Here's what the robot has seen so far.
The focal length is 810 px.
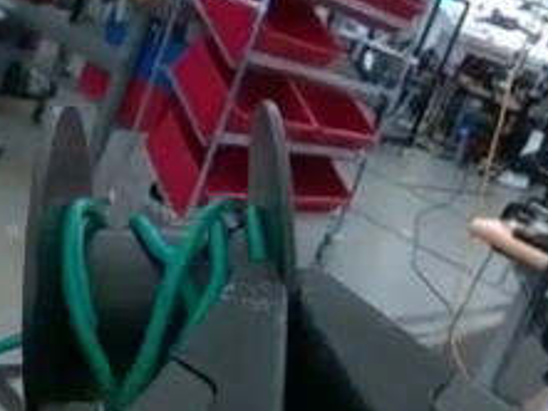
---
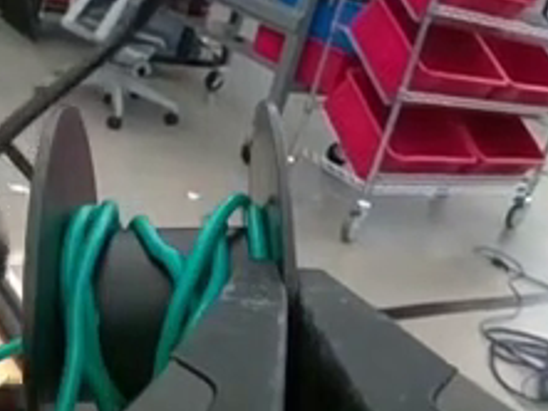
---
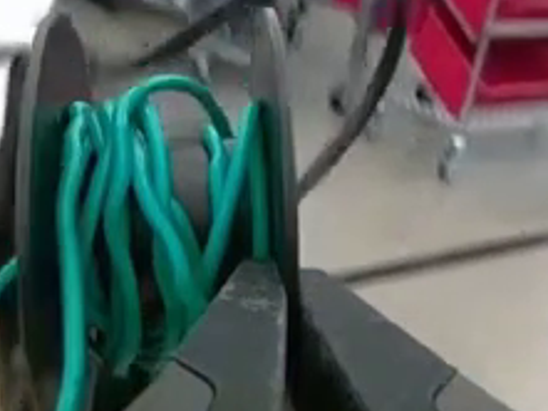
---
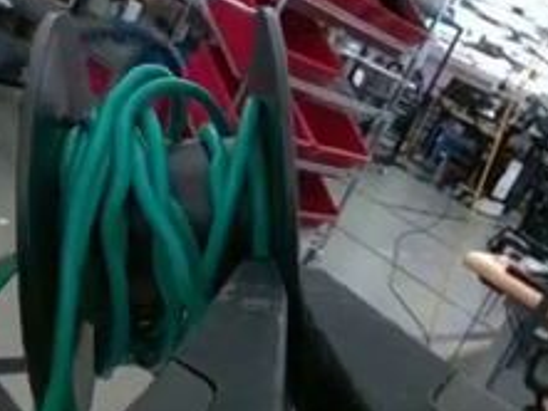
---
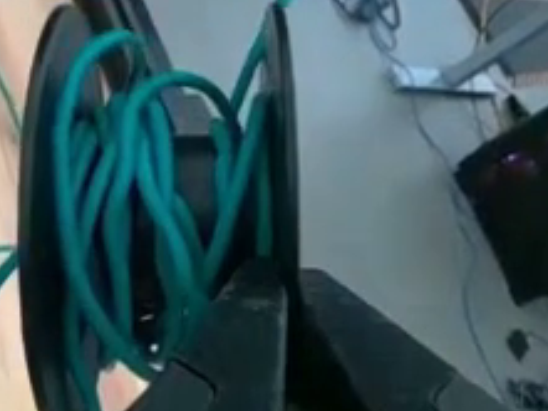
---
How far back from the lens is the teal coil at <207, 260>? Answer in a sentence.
The teal coil at <207, 260> sits about 0.4 feet away.
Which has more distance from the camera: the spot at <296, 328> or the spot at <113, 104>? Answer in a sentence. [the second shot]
It's the spot at <113, 104>.
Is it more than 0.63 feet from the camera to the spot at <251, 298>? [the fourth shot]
No.
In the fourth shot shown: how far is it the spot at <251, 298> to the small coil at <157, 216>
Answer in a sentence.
I get 0.1 feet.
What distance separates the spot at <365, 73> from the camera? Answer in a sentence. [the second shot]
It's about 10.5 feet away.
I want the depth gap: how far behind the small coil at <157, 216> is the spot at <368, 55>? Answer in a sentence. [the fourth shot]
My estimate is 11.7 feet.
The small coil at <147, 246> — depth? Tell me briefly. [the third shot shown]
0.4 feet.
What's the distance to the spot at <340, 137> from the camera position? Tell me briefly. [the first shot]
Roughly 12.1 feet.
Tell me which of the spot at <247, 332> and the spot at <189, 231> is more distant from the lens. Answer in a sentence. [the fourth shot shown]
The more distant is the spot at <189, 231>.
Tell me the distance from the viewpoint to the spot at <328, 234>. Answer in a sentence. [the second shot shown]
I'd say 10.2 feet.
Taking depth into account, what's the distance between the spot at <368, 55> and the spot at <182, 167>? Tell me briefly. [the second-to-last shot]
Close to 12.0 feet.
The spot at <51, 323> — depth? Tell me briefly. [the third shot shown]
Roughly 0.4 feet from the viewpoint.
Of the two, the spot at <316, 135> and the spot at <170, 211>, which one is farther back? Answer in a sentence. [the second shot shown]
The spot at <316, 135> is further.
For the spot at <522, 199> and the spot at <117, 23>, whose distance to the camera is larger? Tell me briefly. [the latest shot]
Looks like the spot at <522, 199>.
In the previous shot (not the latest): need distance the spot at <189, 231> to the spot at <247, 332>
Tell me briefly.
Estimated: 0.1 feet.
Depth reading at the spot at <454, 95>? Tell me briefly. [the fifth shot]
Approximately 9.1 feet.
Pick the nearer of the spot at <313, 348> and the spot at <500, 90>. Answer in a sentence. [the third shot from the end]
That's the spot at <313, 348>.
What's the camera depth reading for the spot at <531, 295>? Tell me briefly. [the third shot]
7.8 feet from the camera.
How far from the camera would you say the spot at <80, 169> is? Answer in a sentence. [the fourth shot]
I'd estimate 0.4 feet.
